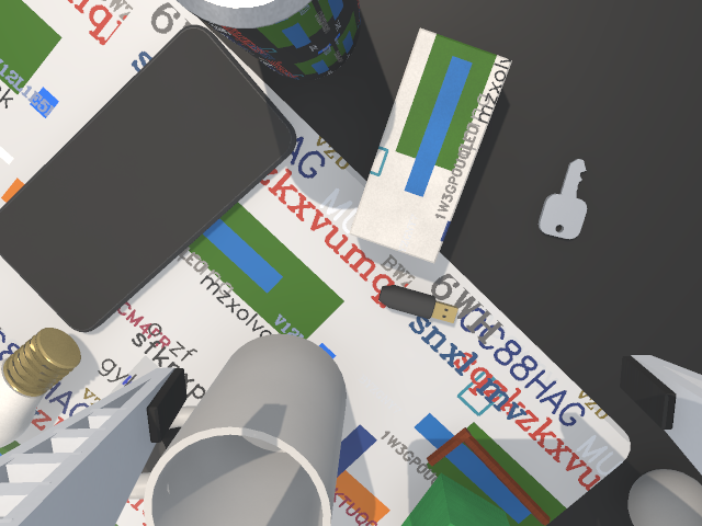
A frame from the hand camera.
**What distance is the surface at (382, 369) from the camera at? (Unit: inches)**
12.0 inches

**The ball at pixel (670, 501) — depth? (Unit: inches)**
11.0 inches

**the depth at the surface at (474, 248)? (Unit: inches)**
11.4 inches

